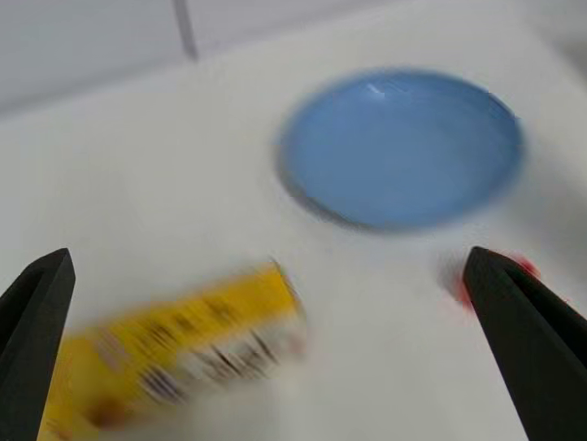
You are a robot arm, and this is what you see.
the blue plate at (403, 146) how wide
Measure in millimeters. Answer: Around 198 mm across.
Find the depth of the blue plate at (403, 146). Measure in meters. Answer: It's about 0.469 m away.
